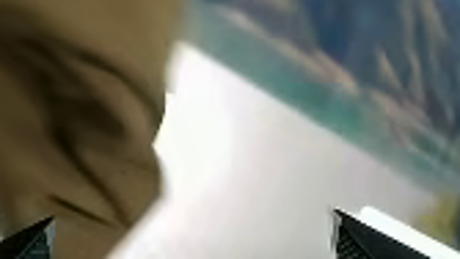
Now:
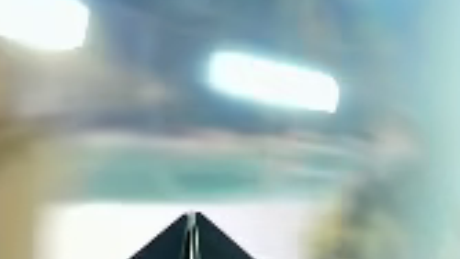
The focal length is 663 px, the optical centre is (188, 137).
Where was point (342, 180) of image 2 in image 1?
[458, 174]
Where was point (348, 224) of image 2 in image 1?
[457, 223]
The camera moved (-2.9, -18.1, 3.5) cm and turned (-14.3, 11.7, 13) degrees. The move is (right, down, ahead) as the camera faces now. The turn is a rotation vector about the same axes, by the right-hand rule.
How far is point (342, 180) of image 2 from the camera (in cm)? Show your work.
In image 1: (458, 174)
Lens distortion: small
With the camera's turn undone = (458, 174) rotated by (14.3, -11.7, -13) degrees = (299, -35)
Disparity in y = -35 − 180 = -215 px
Pixels from centre = -35 − 137 = -172 px
Depth = (focal length × move down − pixels from centre × move ahead) / disparity = (663 × (-18.1) − (-172) × 3.5) / (-215) = (-12000.3 − (-602)) / (-215) = -11398.3 / (-215) = 53.0 cm
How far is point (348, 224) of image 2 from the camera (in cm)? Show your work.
In image 1: (457, 223)
Lens distortion: small
With the camera's turn undone = (457, 223) rotated by (14.3, -11.7, -13) degrees = (305, 12)
Disparity in y = 12 − 224 = -212 px
Pixels from centre = 12 − 137 = -125 px
Depth = (focal length × move down − pixels from centre × move ahead) / disparity = (663 × (-18.1) − (-125) × 3.5) / (-212) = (-12000.3 − (-437.5)) / (-212) = -11562.8 / (-212) = 54.5 cm
